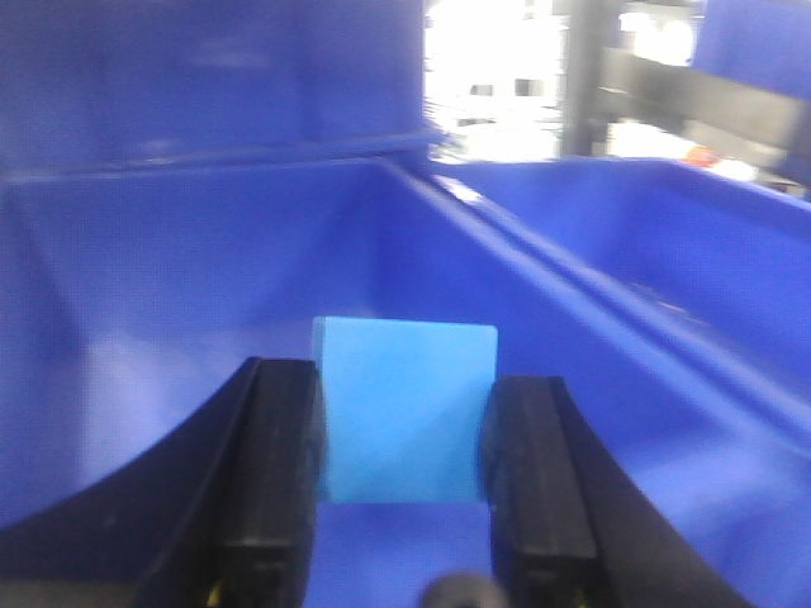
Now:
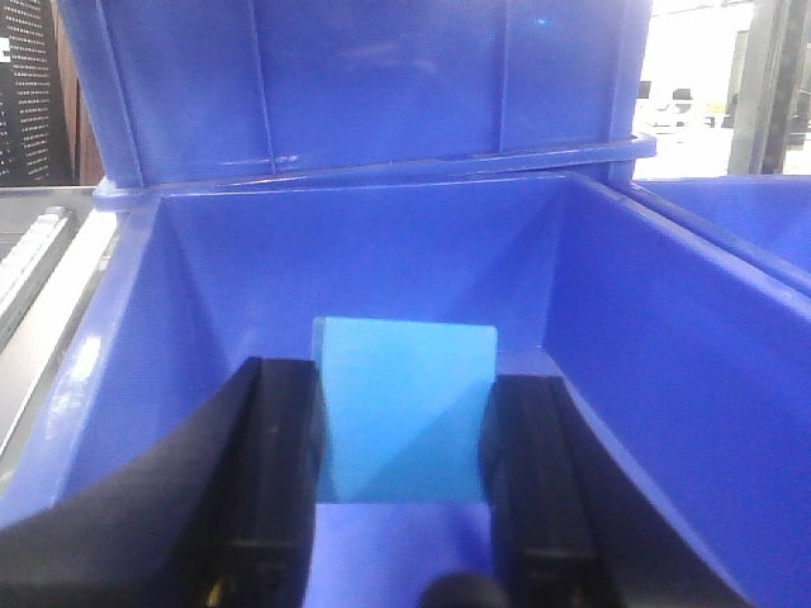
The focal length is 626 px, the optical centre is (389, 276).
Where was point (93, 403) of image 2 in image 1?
out of view
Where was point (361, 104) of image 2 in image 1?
[189, 100]
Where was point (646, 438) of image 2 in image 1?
hidden
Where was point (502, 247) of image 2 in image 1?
[328, 226]
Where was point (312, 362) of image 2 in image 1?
on the gripper
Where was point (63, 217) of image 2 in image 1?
out of view
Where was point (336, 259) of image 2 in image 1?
[173, 239]
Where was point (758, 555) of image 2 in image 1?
hidden
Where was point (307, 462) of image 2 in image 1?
on the gripper
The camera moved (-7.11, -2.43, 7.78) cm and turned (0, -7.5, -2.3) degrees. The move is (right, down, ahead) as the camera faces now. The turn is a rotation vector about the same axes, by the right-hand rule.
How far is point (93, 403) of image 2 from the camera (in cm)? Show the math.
In image 1: out of view, so can't triangulate
Depth by eye ≈ 23.9 cm
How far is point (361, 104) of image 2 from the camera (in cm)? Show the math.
In image 1: (189, 100)
Lens distortion: small
Corrected for the turn = (189, 100) rotated by (0, 7.5, 2.3) degrees = (283, 99)
Disparity in x = 283 − 361 = -78 px
Pixels from centre = 283 − 389 = -106 px
Depth = (focal length × move right − pixels from centre × move ahead) / disparity = (626 × (-7.11) − (-106) × 7.78) / (-78) = (-4450.86 − (-824.68)) / (-78) = -3626.18 / (-78) = 46.5 cm
